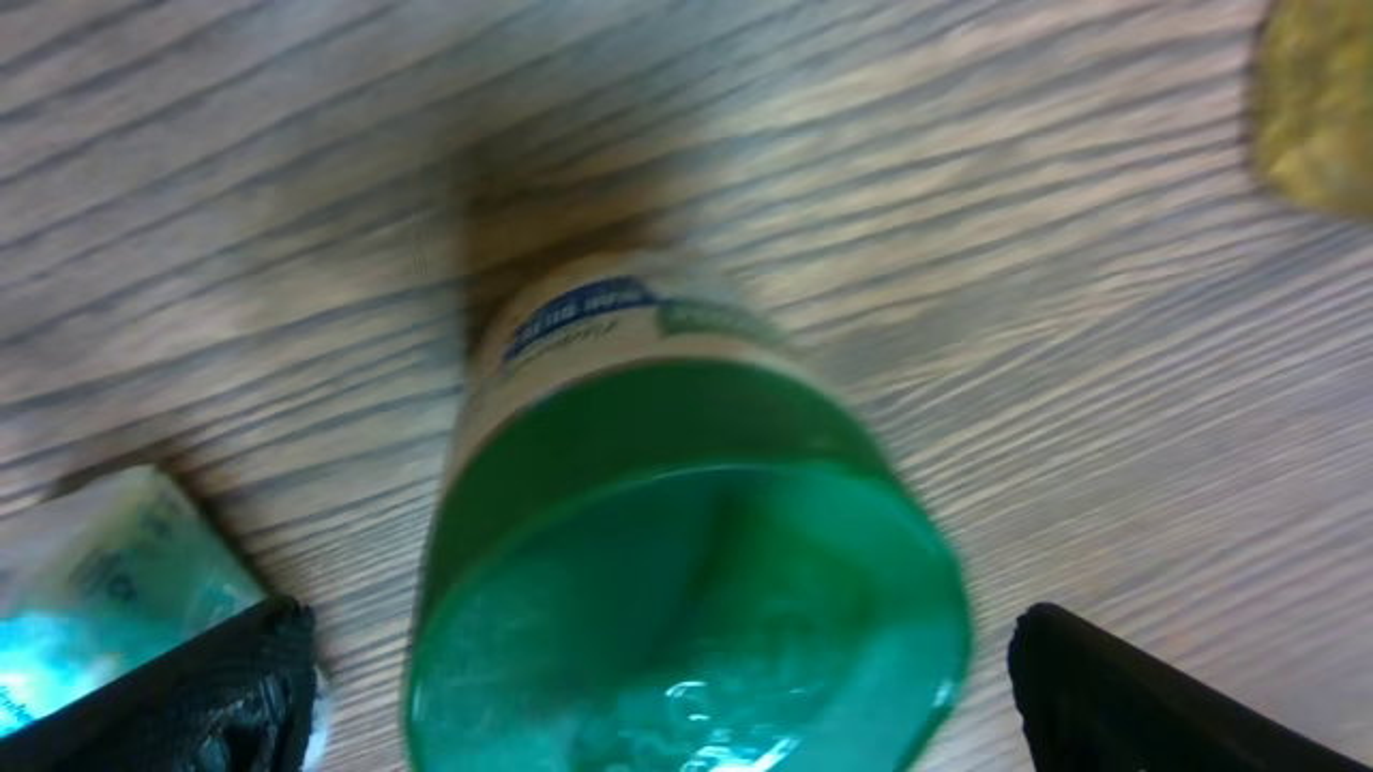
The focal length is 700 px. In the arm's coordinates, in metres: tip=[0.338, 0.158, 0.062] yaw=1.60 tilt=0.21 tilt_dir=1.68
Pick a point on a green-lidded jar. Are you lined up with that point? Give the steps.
Green-lidded jar: at (687, 537)
Where the gripper would land: (678, 638)
Offset right in the picture: about -0.002 m
Offset up in the picture: about 0.029 m
Picture right, in the arm's axes = (cos(yaw), sin(yaw)) = (cos(1.60), sin(1.60)) = (-0.029, 1.000)
Picture up, in the arm's axes = (-sin(yaw), cos(yaw)) = (-1.000, -0.029)
Move = offset right * picture right + offset up * picture up = -0.002 * (-0.029, 1.000) + 0.029 * (-1.000, -0.029) = (-0.029, -0.003) m
New position = tip + move = (0.338, 0.158) + (-0.029, -0.003) = (0.309, 0.155) m
Length of the move = sqrt((-0.029)^2 + (-0.003)^2) = 0.029 m
Lined up (within 0.02 m)? 0.029 >= 0.02, so no
